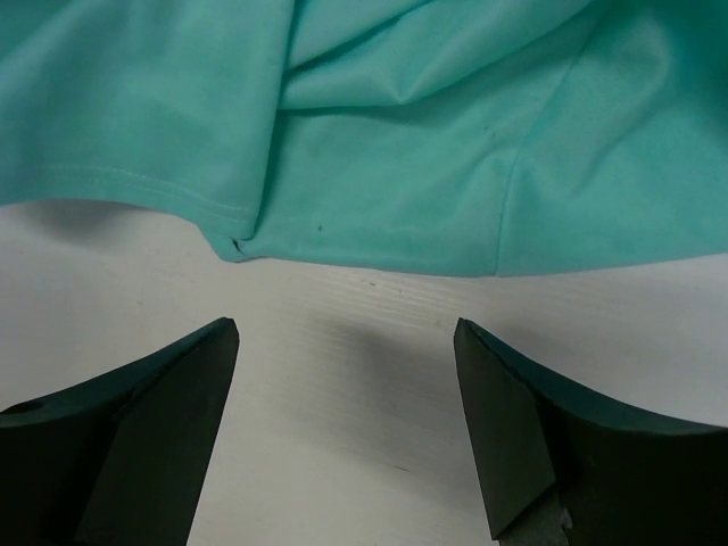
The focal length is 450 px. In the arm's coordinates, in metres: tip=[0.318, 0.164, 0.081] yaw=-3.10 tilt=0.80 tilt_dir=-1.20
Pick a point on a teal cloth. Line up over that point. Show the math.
Teal cloth: at (444, 137)
Going straight down, the gripper lands at: (397, 295)
Gap right in the picture ≈ 0.021 m
Gap up in the picture ≈ 0.072 m
Picture right, in the arm's axes = (cos(yaw), sin(yaw)) = (cos(-3.10), sin(-3.10)) = (-0.999, -0.042)
Picture up, in the arm's axes = (-sin(yaw), cos(yaw)) = (0.042, -0.999)
Move = gap right · picture right + gap up · picture up = 0.021 · (-0.999, -0.042) + 0.072 · (0.042, -0.999) = (-0.018, -0.073) m
Target = tip + move = (0.318, 0.164) + (-0.018, -0.073) = (0.300, 0.091) m
Distance to move = √((-0.018)² + (-0.073)²) = 0.075 m
Lined up before the move (within 0.02 m)? 0.075 ≥ 0.02, so no
